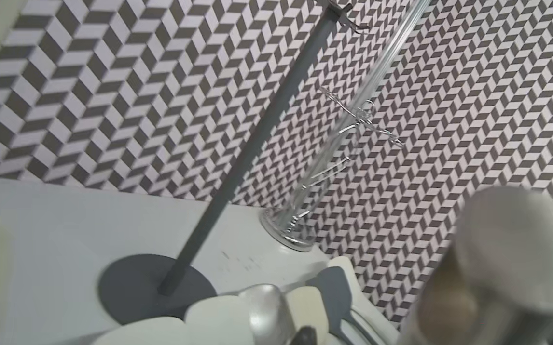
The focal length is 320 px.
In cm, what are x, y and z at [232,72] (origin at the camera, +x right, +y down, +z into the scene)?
(-7.3, -17.6, 64.5)

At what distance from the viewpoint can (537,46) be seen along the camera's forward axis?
0.646 m

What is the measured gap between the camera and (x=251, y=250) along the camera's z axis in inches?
27.10

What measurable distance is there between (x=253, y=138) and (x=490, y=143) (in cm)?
60.9

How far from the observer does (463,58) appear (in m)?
0.756

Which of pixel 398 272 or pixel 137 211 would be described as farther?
pixel 398 272

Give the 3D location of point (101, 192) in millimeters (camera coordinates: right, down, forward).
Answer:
(-261, 27, 616)

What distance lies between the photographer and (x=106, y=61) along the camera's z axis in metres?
0.523

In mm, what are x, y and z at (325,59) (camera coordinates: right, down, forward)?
(124, -257, 772)

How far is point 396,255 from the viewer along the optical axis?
0.813 m

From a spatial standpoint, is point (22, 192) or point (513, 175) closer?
point (22, 192)

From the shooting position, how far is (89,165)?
23.44 inches

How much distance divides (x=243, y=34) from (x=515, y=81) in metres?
0.641

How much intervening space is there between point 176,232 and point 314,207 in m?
0.460

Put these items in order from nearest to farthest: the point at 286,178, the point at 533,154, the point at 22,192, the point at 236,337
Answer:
the point at 236,337 < the point at 22,192 < the point at 533,154 < the point at 286,178

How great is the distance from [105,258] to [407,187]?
2.105 ft

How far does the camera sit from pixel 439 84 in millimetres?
789

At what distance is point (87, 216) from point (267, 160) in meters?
0.387

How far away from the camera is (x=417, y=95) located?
2.705 ft

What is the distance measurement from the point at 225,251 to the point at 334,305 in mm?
219

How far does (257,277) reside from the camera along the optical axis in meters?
0.621

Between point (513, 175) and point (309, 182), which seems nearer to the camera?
point (513, 175)

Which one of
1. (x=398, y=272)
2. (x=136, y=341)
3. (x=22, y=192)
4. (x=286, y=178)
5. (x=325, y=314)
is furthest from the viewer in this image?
(x=286, y=178)
